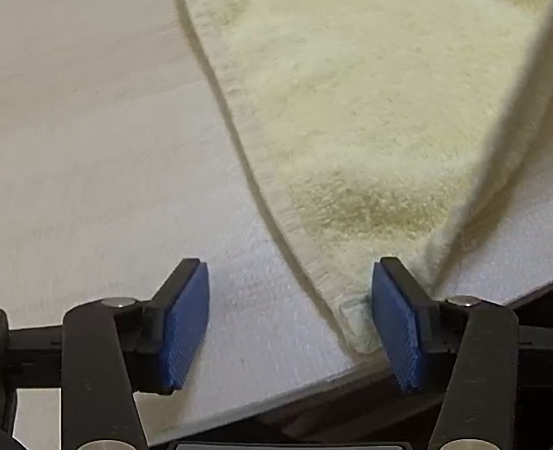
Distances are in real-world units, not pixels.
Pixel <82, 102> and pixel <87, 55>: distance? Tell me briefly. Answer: The distance separating pixel <82, 102> and pixel <87, 55> is roughly 1.0 in.
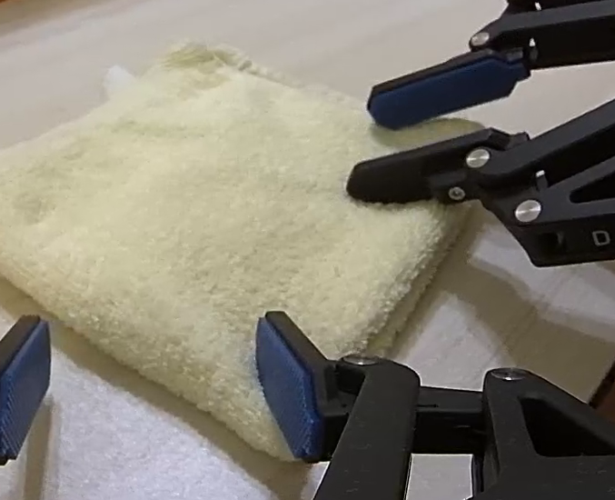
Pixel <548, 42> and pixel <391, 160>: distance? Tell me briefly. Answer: The distance separating pixel <548, 42> and pixel <391, 160> is roughly 2.8 in.
